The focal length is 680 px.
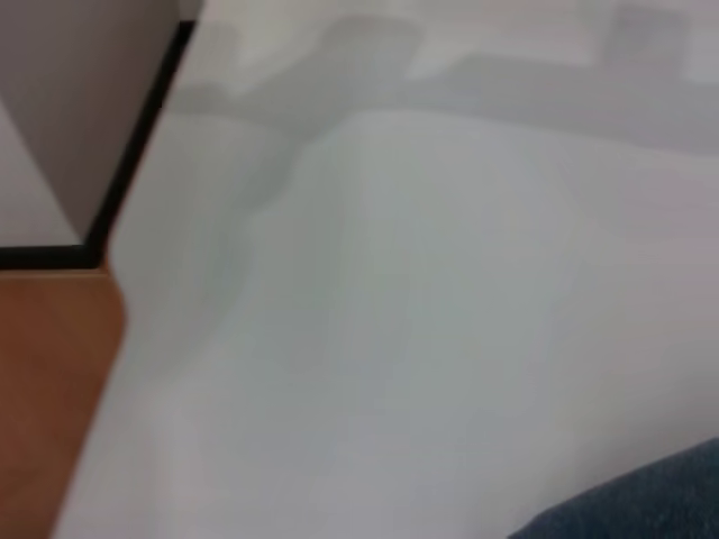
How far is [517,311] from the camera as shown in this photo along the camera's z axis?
27.9 centimetres

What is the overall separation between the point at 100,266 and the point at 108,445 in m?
1.133

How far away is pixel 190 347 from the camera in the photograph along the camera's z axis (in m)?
0.279

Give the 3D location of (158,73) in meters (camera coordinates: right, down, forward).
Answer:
(-0.471, -0.448, 1.551)

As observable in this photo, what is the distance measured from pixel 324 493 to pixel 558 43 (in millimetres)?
294

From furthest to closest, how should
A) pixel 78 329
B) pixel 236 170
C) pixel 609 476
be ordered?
pixel 78 329, pixel 236 170, pixel 609 476

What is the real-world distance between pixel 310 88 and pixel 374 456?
0.227 m

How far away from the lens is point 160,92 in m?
1.561

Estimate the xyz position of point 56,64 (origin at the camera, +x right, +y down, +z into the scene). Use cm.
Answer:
(-52.5, -35.0, 116.3)

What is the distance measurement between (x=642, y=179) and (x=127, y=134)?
1286mm

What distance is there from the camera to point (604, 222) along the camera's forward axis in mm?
309

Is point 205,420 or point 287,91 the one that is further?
point 287,91

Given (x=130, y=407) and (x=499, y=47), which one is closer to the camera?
(x=130, y=407)

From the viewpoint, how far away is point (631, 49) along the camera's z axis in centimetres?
39.1

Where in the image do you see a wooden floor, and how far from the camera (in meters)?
[51,383], 1.147 meters

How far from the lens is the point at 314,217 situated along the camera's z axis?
32.2 centimetres

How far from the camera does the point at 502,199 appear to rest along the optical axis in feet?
1.057

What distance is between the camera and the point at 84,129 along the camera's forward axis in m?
1.264
